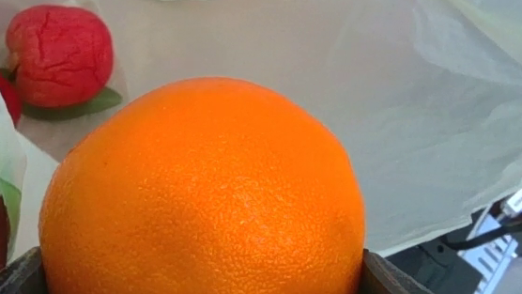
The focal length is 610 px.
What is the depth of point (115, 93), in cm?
40.8
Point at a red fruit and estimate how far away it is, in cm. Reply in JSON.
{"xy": [61, 54], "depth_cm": 36.7}
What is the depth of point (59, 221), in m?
0.122
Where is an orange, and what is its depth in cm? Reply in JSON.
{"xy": [204, 238], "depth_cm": 11.1}
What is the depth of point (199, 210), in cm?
11.1
